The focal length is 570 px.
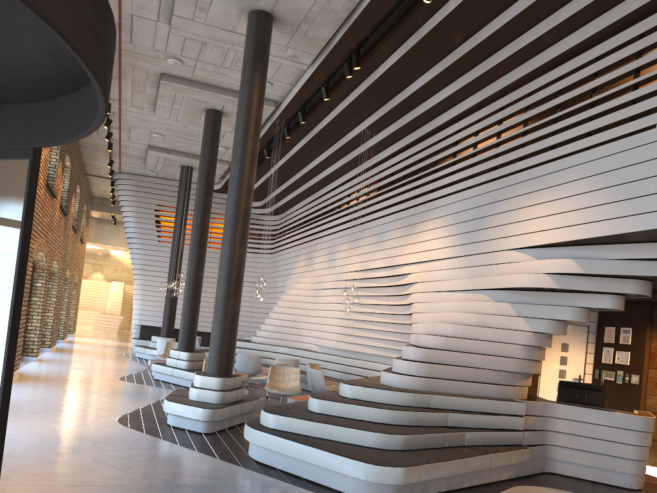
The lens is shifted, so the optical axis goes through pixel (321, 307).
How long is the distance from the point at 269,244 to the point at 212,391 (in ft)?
44.3

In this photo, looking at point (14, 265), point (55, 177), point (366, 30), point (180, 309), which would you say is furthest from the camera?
point (180, 309)

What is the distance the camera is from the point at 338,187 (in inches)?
582

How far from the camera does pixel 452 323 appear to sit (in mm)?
8059

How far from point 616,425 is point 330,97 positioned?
7.55 meters

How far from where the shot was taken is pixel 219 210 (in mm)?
20538

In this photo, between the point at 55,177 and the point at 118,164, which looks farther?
the point at 118,164

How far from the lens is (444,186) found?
31.4 feet

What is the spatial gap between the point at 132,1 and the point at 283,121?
4.31 m

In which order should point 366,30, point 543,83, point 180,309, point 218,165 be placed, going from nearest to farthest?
point 543,83 → point 366,30 → point 218,165 → point 180,309

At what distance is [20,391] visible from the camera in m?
9.10

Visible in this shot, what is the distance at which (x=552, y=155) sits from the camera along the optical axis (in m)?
7.06

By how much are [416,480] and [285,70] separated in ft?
26.1

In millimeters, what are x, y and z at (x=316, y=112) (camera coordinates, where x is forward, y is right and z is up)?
(11707, -110, 4035)

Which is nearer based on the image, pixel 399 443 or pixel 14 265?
pixel 14 265

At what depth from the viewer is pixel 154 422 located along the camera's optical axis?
786cm

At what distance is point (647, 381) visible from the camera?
881 centimetres

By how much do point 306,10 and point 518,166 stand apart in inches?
146

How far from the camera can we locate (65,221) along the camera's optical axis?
16.1 meters

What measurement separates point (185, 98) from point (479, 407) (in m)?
8.90

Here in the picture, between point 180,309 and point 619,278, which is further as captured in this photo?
point 180,309

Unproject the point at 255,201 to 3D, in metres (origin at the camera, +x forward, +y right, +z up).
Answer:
(20.37, -2.39, 3.81)

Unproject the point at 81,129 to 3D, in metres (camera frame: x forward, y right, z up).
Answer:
(3.03, -1.29, 0.95)
